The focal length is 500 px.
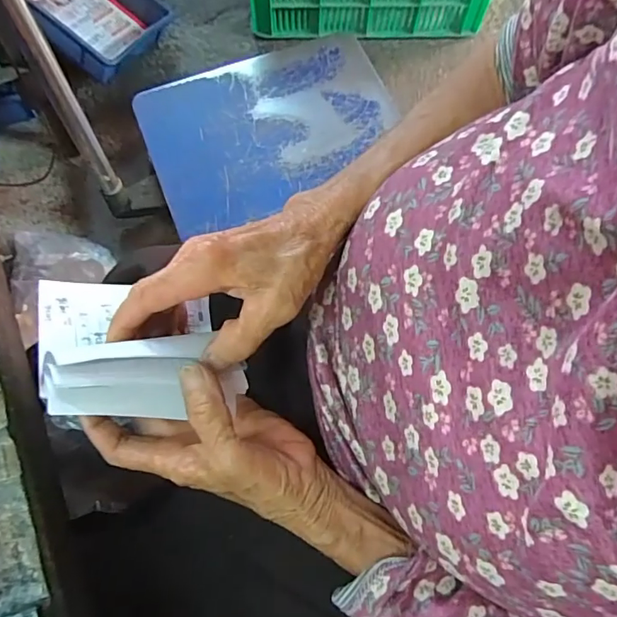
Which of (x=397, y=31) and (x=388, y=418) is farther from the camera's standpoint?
(x=397, y=31)

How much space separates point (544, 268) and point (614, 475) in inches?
3.19

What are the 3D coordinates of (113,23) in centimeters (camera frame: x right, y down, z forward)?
(-50.8, -73.1, 135.4)

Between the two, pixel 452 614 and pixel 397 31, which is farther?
pixel 397 31

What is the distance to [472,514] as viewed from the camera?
0.213 m

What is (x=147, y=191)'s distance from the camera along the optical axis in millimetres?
1106

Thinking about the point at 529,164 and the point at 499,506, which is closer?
the point at 499,506

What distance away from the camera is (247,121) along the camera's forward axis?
3.575ft

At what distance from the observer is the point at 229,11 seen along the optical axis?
147.8 centimetres

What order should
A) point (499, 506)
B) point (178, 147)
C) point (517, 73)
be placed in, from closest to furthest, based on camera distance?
point (499, 506) < point (517, 73) < point (178, 147)

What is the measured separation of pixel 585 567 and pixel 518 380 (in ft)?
0.256

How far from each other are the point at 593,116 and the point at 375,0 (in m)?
1.267

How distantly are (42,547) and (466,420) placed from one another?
0.229 metres

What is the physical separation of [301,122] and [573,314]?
981mm

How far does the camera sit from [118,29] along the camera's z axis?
4.436ft

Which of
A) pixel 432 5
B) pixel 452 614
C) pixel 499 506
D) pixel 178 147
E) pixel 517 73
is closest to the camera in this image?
pixel 499 506

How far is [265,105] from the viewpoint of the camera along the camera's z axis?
111.0cm

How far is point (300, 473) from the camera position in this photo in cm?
25.9

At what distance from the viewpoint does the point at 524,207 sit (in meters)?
0.214

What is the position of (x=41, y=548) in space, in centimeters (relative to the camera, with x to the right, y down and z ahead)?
(-14.3, 12.9, 25.0)

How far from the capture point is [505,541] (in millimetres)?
206

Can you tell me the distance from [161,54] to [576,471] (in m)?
1.493

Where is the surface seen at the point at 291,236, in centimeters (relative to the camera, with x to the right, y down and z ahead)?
(-0.9, -3.8, 27.4)
